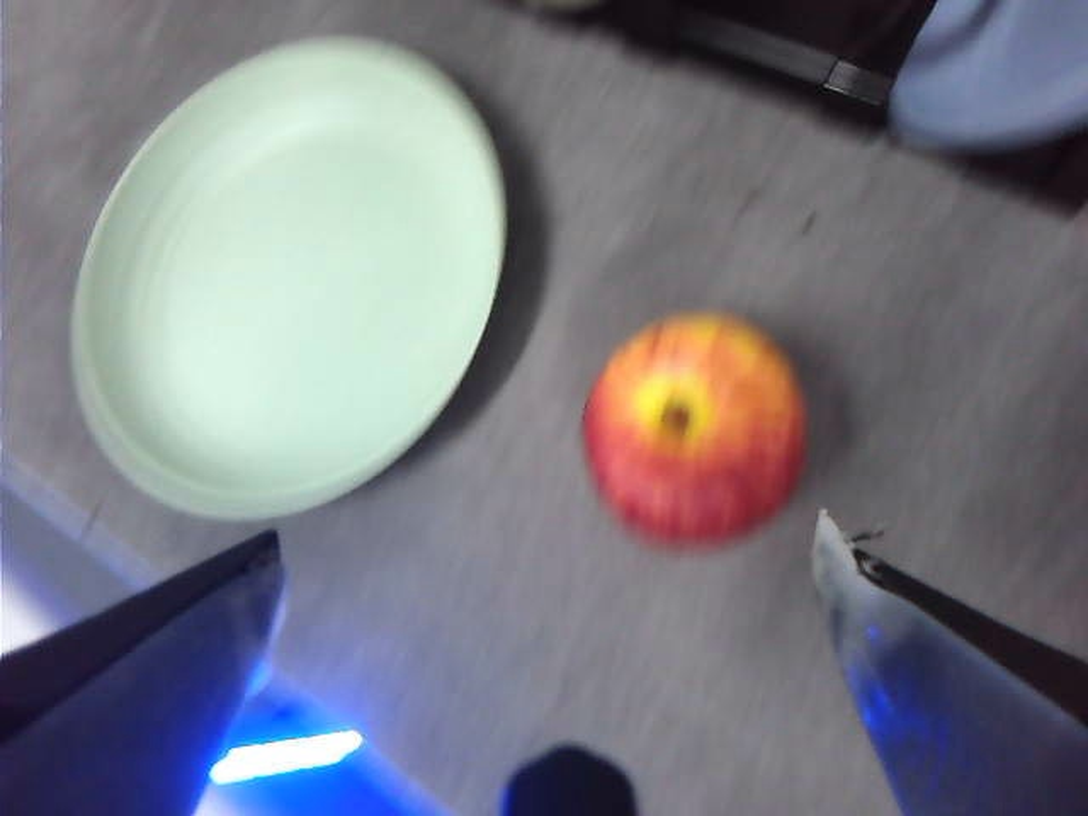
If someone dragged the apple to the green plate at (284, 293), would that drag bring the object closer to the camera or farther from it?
Farther
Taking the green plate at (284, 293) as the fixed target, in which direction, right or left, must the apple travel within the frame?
Left
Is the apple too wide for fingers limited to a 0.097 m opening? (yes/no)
No
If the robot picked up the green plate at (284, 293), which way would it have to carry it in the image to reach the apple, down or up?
Down
